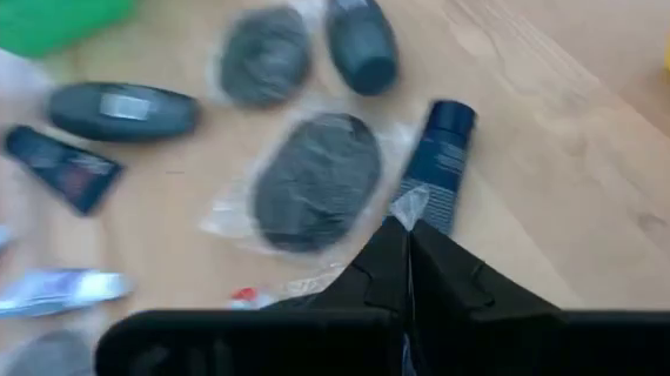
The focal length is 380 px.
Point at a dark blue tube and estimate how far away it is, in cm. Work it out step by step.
Position in the image: (435, 169)
Edges: (411, 159), (463, 170)
Span in pixels = √((463 − 411)² + (170 − 159)²) = 53 px
Actual span ≈ 3.0 cm
Depth = focal length × actual span / span in pixels = 380 × 3.0 / 53 = 21.5 cm
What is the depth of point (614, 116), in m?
0.22
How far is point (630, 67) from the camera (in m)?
0.23
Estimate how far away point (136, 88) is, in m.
0.29
